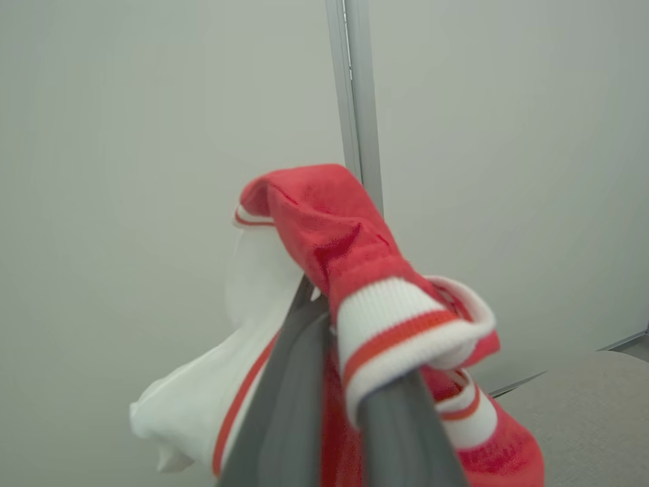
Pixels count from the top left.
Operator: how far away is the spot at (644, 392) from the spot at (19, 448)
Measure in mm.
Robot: around 1151 mm
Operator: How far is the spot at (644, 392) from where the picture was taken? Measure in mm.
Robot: around 539 mm
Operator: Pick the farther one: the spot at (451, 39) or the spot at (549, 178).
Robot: the spot at (549, 178)
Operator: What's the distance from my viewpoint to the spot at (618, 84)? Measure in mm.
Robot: around 665 mm
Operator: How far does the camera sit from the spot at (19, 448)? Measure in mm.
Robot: around 628 mm
